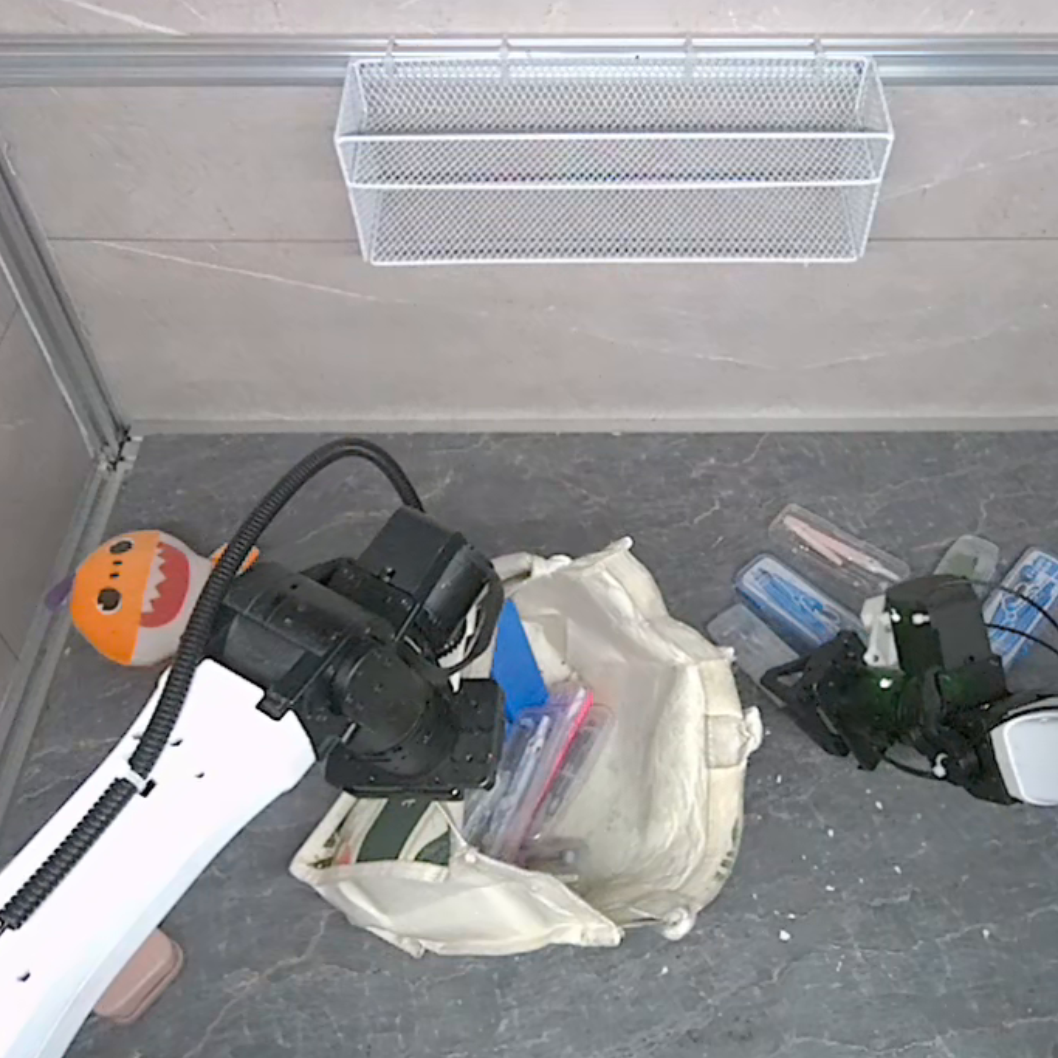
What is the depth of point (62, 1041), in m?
0.428
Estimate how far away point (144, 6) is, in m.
0.907
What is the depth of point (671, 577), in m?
1.106
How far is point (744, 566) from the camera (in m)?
1.103
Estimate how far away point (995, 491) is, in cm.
118.3
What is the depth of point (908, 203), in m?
1.053
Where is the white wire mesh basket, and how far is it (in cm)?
(603, 172), 102.4 cm
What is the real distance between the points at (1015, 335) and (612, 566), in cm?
61.0
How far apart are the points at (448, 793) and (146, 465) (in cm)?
69.9
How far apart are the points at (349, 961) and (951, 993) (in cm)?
46.1
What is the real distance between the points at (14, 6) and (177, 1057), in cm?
83.1
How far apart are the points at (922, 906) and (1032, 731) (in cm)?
28.0
